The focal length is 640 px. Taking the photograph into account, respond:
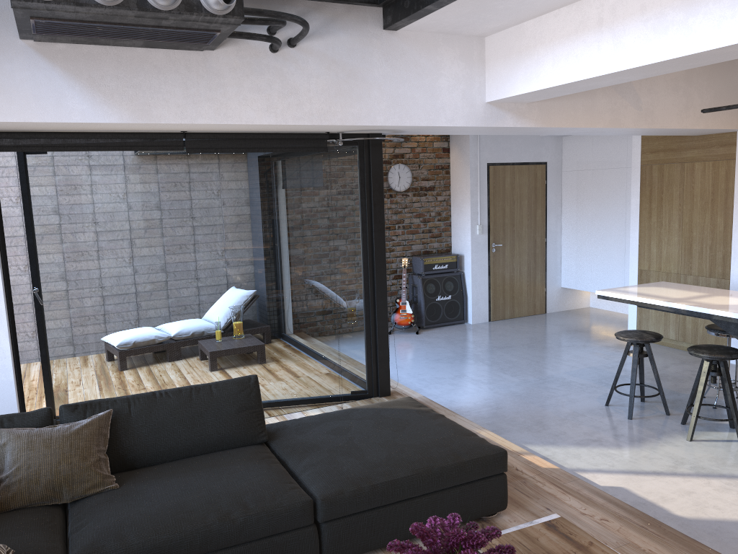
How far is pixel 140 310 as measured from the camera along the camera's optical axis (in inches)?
187

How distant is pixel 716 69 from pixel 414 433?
4.48 meters

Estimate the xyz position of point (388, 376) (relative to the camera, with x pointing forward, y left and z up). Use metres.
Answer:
(5.08, -0.15, -0.71)

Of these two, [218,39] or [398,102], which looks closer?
[218,39]

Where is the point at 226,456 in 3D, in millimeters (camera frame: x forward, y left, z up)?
(3119, 695, -830)

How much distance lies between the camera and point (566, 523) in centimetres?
242

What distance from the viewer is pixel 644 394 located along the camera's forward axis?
5307mm

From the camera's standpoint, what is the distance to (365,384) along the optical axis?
509 cm

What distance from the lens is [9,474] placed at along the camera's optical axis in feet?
8.74

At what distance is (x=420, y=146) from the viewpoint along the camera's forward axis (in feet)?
27.8

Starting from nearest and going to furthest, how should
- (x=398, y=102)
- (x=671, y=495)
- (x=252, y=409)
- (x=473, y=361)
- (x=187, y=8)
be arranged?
(x=187, y=8) < (x=252, y=409) < (x=671, y=495) < (x=398, y=102) < (x=473, y=361)

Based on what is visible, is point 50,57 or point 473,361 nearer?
point 50,57

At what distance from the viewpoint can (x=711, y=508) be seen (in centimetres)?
358

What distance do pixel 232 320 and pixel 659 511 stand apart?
10.2ft

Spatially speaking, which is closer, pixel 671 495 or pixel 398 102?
pixel 671 495

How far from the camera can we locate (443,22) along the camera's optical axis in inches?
160

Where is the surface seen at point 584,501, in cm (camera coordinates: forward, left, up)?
(330, -111, -111)

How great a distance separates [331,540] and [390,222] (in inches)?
236

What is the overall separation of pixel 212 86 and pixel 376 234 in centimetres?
169

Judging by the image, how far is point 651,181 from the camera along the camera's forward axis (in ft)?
22.9

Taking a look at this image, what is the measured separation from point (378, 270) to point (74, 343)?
2.32 m

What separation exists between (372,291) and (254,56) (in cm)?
194

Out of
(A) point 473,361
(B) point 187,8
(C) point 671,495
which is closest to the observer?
(B) point 187,8
